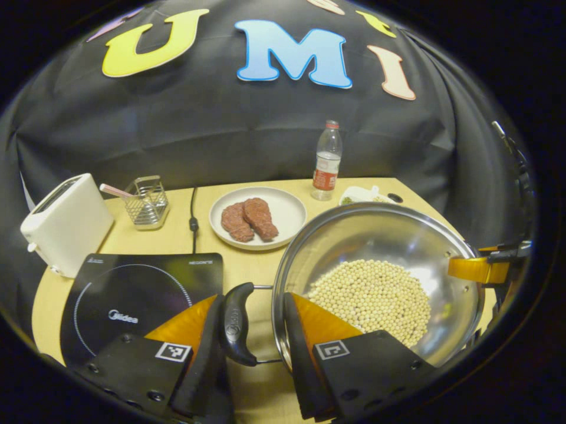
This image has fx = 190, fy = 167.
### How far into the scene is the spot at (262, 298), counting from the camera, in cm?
26.2 cm

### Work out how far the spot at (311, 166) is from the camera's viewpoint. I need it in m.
0.617 m

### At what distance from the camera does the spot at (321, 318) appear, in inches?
4.0 in

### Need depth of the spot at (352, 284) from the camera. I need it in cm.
21.1 cm

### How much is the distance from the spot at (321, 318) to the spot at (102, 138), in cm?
69.3 cm

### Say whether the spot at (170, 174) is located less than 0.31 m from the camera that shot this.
No

